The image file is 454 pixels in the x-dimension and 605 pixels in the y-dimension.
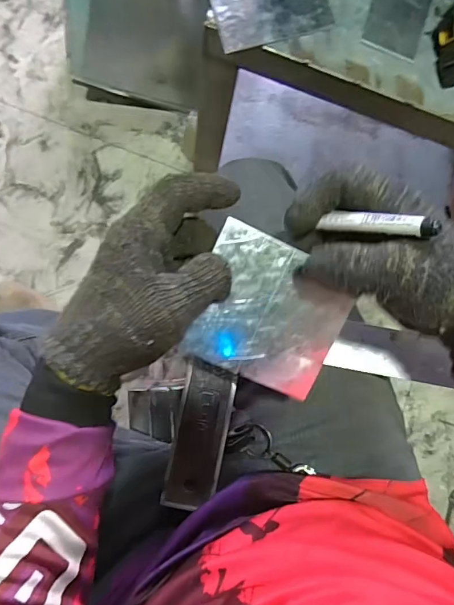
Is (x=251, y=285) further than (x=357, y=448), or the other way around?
(x=357, y=448)

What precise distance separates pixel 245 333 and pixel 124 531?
0.21m

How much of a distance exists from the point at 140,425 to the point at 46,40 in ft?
2.73

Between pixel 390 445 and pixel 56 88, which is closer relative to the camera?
pixel 390 445

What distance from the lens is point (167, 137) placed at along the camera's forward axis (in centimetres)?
95.3

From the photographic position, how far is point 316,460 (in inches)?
14.76

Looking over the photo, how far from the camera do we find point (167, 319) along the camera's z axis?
0.27 metres

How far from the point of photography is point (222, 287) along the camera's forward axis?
0.29 m

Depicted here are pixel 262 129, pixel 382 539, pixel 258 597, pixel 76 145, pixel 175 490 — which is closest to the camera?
pixel 258 597

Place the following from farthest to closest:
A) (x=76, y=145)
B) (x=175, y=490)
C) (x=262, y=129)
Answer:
1. (x=76, y=145)
2. (x=262, y=129)
3. (x=175, y=490)

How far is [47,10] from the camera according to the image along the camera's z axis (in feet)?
3.10

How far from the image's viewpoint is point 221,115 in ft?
1.83

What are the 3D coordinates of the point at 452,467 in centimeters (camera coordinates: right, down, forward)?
(49.9, 36.7, 93.7)

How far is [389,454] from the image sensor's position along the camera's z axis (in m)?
0.38

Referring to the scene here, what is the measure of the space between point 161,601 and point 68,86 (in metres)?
0.96

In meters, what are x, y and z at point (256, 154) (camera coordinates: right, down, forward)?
(0.055, -0.270, 0.845)

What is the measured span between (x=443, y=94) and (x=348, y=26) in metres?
0.11

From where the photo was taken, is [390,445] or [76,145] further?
[76,145]

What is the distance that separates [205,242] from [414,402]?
0.82 metres

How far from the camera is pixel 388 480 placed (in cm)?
37.0

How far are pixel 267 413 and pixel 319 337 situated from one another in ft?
0.36

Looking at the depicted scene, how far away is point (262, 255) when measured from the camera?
1.028ft

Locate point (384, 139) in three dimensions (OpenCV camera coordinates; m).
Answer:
(0.293, -0.299, 0.846)
